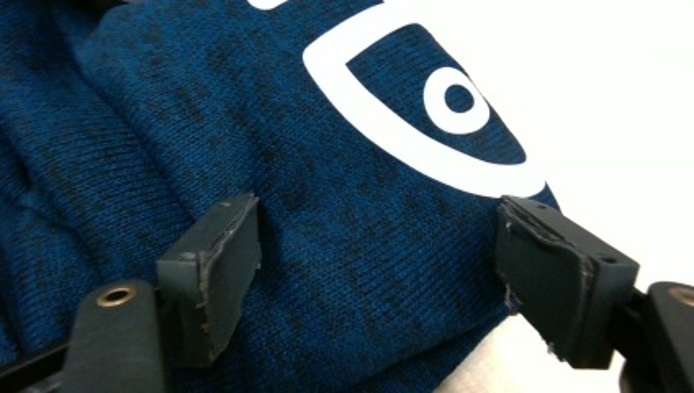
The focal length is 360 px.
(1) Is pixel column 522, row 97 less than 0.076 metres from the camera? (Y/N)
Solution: N.
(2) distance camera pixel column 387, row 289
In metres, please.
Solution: 0.095 metres.
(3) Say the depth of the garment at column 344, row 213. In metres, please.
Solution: 0.106 metres.
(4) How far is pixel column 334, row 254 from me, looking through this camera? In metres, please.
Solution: 0.098 metres.
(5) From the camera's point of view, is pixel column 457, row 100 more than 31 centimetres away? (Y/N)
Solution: N.
